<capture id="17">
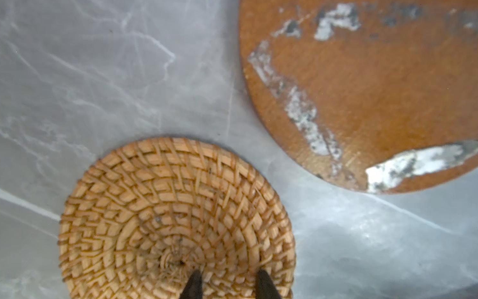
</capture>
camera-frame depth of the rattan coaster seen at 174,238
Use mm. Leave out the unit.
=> 92
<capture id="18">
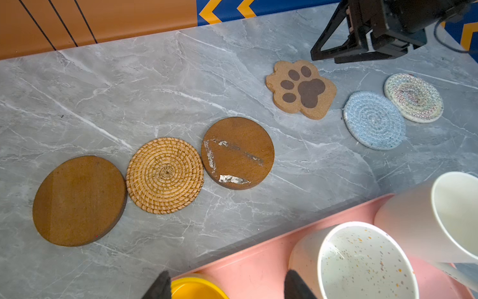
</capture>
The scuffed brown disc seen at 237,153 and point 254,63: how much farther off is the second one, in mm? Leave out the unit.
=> 98
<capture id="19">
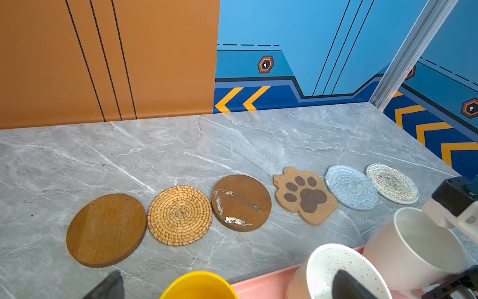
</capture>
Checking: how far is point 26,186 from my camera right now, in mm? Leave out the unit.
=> 349
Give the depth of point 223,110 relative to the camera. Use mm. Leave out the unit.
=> 622
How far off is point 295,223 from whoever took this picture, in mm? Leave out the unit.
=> 381
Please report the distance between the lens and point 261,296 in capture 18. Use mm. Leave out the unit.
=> 251
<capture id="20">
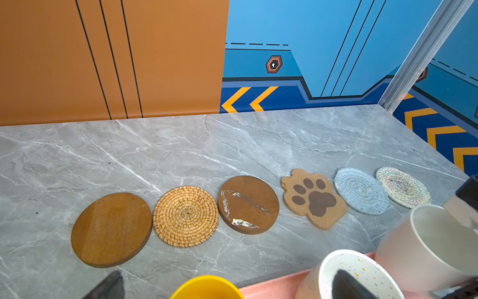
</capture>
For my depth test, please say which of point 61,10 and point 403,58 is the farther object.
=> point 403,58
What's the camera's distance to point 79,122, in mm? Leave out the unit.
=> 468
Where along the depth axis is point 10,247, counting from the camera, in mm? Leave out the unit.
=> 273
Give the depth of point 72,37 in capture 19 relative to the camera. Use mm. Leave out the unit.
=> 403
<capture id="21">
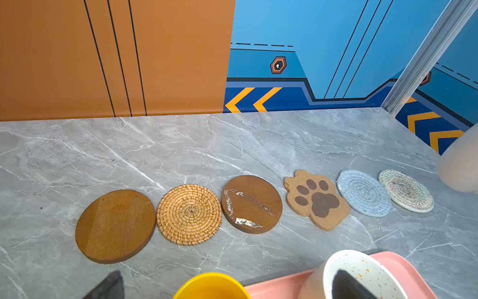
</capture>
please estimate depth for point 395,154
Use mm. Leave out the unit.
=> 570
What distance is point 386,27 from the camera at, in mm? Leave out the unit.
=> 598
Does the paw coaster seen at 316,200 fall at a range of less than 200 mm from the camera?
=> no
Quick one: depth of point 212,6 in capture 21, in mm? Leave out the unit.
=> 445
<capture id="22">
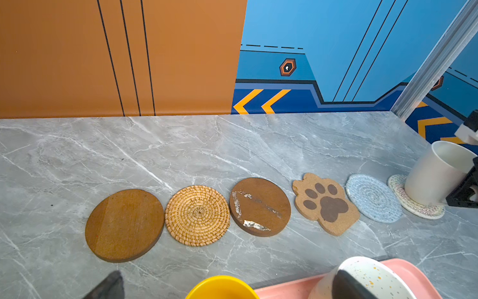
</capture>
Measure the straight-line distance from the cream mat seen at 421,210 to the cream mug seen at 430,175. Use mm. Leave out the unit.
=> 75
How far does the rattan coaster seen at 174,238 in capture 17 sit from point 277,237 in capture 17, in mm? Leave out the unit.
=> 45
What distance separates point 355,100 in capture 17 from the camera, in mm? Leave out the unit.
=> 76
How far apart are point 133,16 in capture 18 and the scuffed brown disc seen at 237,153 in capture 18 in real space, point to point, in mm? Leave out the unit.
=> 320
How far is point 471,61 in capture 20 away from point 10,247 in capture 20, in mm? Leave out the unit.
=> 1010
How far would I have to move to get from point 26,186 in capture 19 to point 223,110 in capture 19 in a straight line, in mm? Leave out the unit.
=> 451
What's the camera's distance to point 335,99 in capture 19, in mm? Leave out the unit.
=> 747
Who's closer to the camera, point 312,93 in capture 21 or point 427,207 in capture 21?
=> point 427,207 in capture 21
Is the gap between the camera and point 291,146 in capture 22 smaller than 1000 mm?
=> yes
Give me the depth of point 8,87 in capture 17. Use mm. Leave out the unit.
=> 84
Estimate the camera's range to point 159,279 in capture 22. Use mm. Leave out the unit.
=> 277
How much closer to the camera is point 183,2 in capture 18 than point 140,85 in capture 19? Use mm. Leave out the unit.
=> 80
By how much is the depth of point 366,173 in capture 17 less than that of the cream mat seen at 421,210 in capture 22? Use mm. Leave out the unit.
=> 358
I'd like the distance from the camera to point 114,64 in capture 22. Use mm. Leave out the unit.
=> 451
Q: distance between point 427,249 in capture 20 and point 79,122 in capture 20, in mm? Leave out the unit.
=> 627
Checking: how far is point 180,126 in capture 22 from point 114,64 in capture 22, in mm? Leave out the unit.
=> 179
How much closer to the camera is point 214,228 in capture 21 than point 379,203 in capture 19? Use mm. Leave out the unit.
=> 110
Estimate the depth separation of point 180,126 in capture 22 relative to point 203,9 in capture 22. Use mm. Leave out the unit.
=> 71
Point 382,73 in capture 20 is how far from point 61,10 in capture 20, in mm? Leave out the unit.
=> 829
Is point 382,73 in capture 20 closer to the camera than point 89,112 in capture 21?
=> no
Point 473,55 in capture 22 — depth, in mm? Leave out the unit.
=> 606
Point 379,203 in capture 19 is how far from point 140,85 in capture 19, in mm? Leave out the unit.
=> 570
